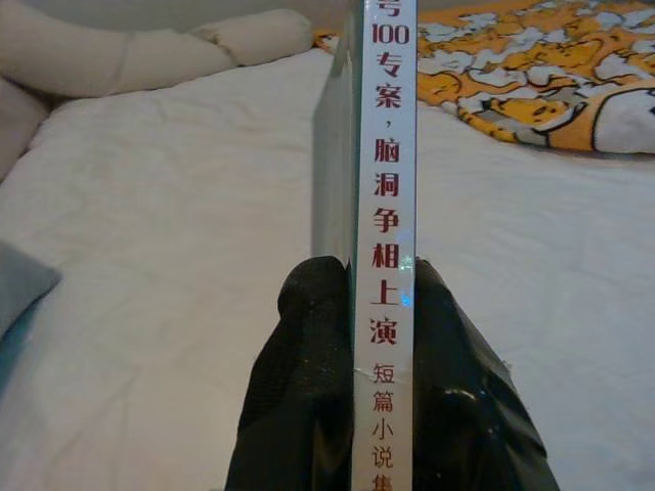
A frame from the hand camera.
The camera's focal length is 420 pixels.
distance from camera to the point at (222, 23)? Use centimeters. about 105.6 centimetres
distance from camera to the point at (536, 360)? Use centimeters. about 31.9 centimetres
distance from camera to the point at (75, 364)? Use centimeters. about 34.5 centimetres
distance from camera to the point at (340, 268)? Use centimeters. about 8.5 centimetres
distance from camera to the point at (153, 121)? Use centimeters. about 79.7 centimetres
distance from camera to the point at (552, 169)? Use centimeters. about 52.6 centimetres
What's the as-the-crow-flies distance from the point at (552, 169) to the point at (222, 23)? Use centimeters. about 90.6 centimetres
